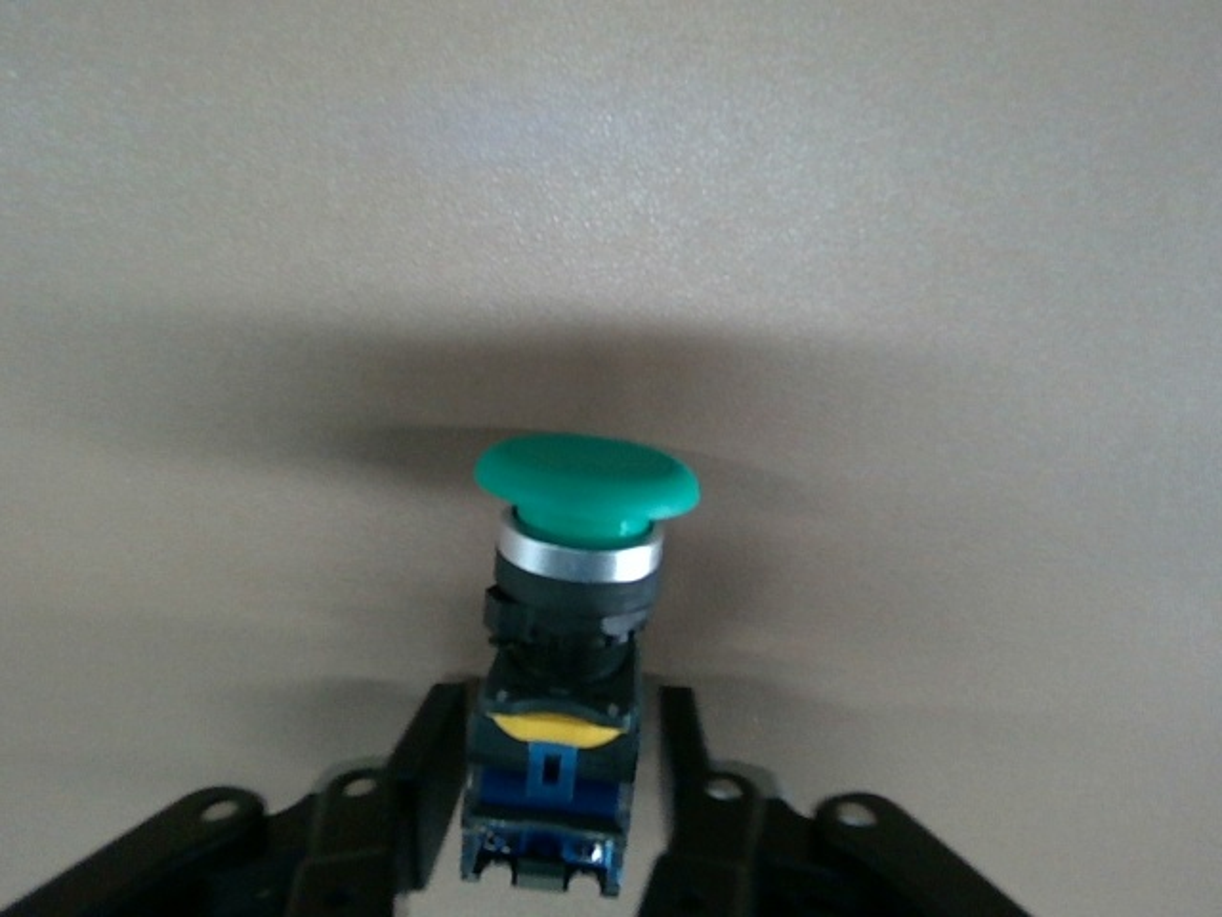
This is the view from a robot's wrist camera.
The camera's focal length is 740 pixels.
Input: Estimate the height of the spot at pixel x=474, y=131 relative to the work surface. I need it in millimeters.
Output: The spot at pixel x=474, y=131 is 0 mm above the work surface.
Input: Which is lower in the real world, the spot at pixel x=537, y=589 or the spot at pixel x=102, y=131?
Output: Of the spot at pixel x=537, y=589 and the spot at pixel x=102, y=131, the spot at pixel x=102, y=131 is lower.
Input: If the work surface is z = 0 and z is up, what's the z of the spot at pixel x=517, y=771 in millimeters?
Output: Measured up from the work surface, the spot at pixel x=517, y=771 is at 33 mm.
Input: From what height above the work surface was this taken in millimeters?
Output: The lens's height over the work surface is 143 mm.
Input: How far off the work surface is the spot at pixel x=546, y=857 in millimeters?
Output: Relative to the work surface, the height of the spot at pixel x=546, y=857 is 33 mm.
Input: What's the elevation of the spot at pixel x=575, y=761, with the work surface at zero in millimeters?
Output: Measured up from the work surface, the spot at pixel x=575, y=761 is at 33 mm.
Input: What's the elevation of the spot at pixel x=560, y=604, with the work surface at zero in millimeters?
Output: Relative to the work surface, the height of the spot at pixel x=560, y=604 is 28 mm.
